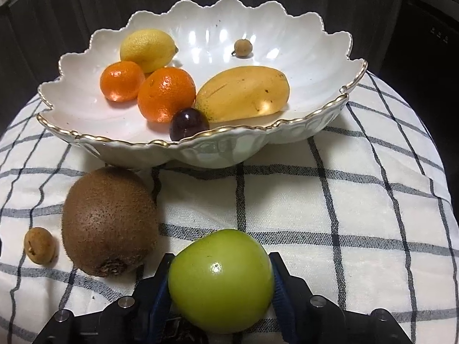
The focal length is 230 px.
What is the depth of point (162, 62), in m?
0.208
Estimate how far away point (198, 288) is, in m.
0.080
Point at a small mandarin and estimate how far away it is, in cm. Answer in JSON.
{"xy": [122, 79], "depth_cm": 17.5}
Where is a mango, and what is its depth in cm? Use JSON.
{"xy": [240, 92], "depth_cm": 14.9}
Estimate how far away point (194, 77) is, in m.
0.217
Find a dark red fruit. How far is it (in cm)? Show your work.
Location: (187, 122)
Endpoints: (169, 129), (204, 115)
Span in the image = √((204 - 169)² + (129 - 115)²) = 38 px
True span ≈ 2.5 cm
Depth = focal length × true span / span in the image = 230 × 2.5 / 38 = 15.1 cm
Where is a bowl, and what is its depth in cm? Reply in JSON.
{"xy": [316, 65], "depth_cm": 17.9}
